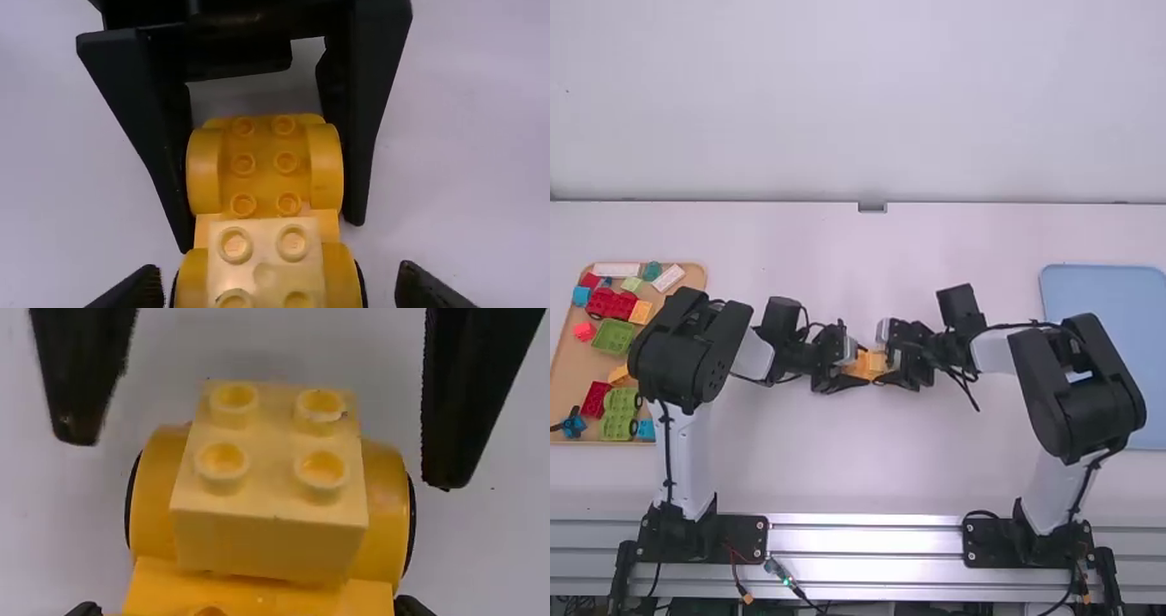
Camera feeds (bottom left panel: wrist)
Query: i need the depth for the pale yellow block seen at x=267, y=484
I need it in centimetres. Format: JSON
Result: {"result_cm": 7.5}
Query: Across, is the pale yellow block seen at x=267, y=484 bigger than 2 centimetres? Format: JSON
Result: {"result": true}
